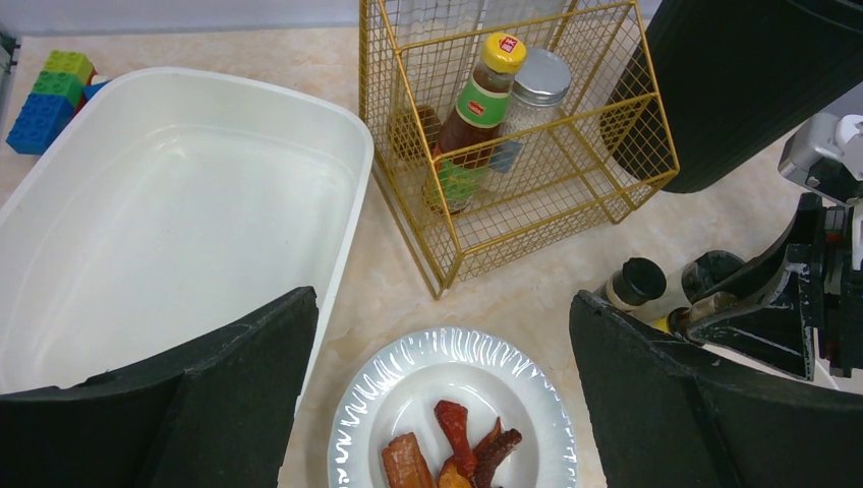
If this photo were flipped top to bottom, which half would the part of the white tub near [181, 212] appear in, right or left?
left

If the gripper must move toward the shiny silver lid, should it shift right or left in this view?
right

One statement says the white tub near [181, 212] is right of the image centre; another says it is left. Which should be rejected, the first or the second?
the first

